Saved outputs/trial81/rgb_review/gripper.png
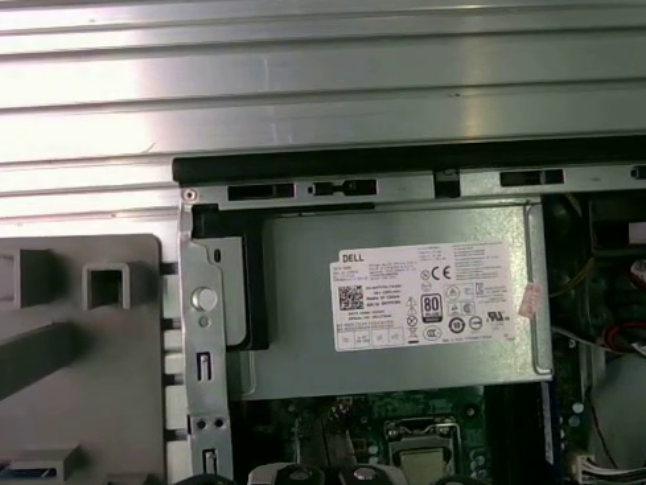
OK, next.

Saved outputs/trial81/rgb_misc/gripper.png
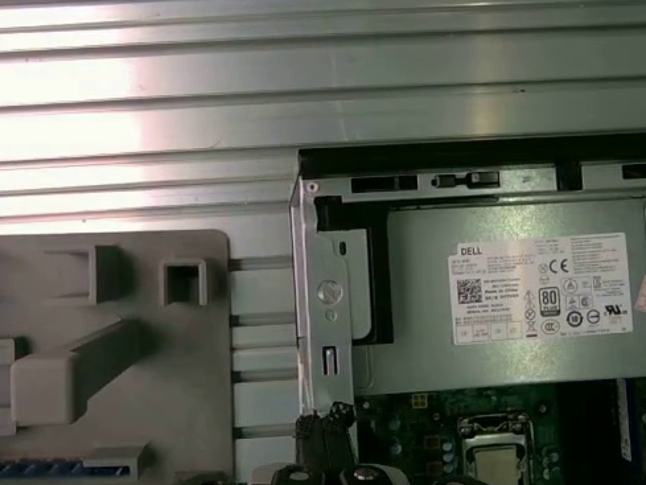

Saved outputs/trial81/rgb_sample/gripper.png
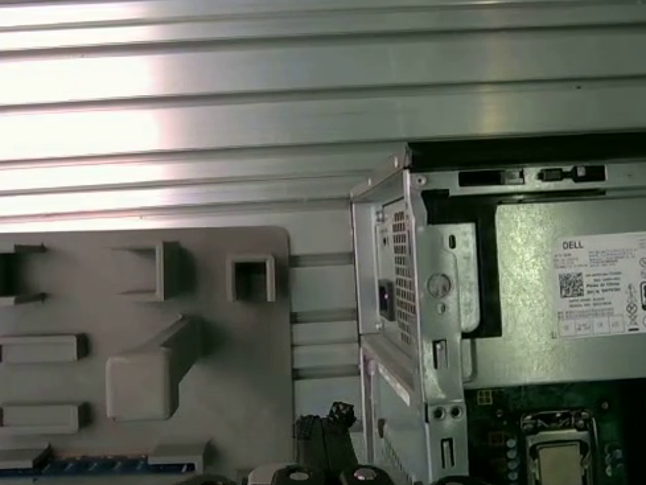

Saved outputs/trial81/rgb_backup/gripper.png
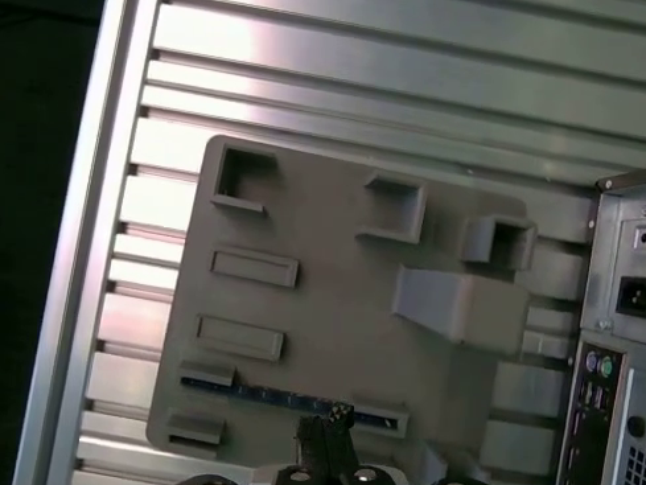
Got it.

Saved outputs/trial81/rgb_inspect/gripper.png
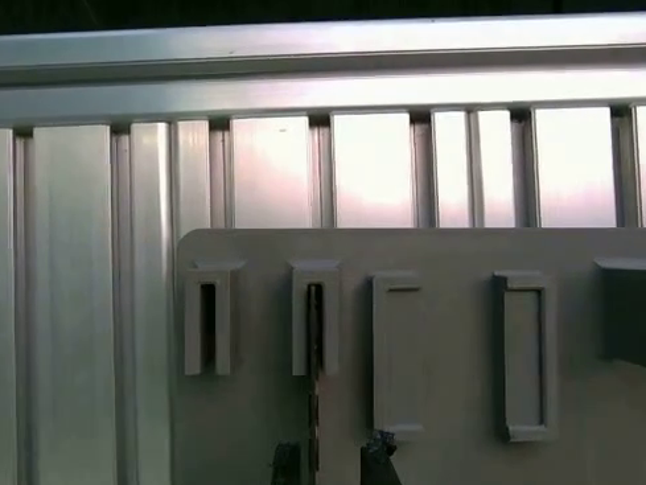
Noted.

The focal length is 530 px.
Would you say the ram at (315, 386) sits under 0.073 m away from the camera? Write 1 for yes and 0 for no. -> 0
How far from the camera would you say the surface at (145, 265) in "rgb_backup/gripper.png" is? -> The distance between the lens and the surface at (145, 265) in "rgb_backup/gripper.png" is 0.342 m.
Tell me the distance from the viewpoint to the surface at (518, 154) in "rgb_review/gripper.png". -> The image puts the surface at (518, 154) in "rgb_review/gripper.png" at a depth of 0.218 m.
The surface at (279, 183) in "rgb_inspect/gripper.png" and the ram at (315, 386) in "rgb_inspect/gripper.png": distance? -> In the real scene, the surface at (279, 183) in "rgb_inspect/gripper.png" and the ram at (315, 386) in "rgb_inspect/gripper.png" are separated by 0.077 m, point to point.
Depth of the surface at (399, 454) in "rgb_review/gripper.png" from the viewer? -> The surface at (399, 454) in "rgb_review/gripper.png" appears at a camera distance of 0.359 m.
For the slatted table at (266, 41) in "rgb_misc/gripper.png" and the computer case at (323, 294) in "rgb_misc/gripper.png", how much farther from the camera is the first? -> Seen from the camera, the slatted table at (266, 41) in "rgb_misc/gripper.png" lies further off than the computer case at (323, 294) in "rgb_misc/gripper.png" by about 0.171 m.
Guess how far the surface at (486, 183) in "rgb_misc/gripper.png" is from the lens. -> The camera is separated from the surface at (486, 183) in "rgb_misc/gripper.png" by 0.215 m.
